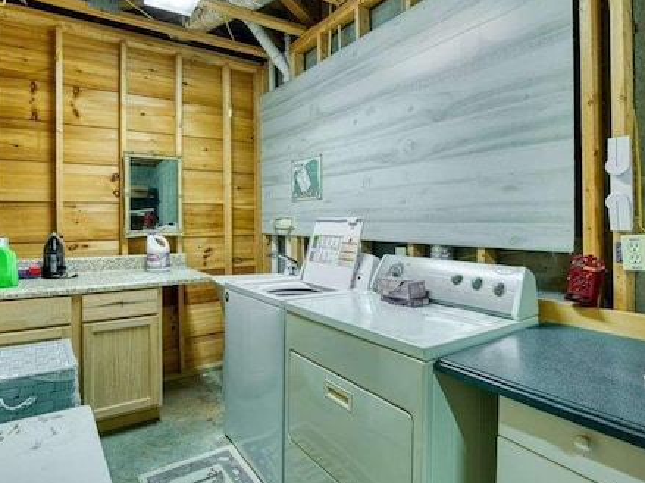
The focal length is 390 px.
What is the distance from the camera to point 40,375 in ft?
5.20

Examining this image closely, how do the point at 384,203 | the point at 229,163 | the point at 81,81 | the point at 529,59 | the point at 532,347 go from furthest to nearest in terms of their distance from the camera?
the point at 229,163 > the point at 81,81 > the point at 384,203 > the point at 529,59 > the point at 532,347

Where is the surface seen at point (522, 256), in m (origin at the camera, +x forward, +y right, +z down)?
(1.70, 0.83, 0.05)

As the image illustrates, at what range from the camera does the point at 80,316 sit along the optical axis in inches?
87.2

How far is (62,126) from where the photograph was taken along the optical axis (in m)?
2.59

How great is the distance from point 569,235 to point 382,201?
92 centimetres

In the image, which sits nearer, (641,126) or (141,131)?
(641,126)

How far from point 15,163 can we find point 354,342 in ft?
8.54

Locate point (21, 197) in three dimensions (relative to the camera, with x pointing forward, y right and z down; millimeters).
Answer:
(2522, -2039, -301)

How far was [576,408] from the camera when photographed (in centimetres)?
86

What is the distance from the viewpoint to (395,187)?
6.78ft

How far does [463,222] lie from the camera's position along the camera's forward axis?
1752 mm

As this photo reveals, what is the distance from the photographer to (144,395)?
2.43 m

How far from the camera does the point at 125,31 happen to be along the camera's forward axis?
9.08 ft

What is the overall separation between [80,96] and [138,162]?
0.60 m

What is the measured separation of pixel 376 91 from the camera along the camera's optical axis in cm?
214

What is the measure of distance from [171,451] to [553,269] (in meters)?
2.14

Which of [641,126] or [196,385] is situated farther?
[196,385]

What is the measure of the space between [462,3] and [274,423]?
79.9 inches

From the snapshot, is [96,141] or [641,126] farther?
[96,141]

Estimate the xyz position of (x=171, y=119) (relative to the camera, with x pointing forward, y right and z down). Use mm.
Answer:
(3024, -1218, -981)

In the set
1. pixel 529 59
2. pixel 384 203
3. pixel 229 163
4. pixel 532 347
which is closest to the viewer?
pixel 532 347

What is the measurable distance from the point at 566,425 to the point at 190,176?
2.90 m
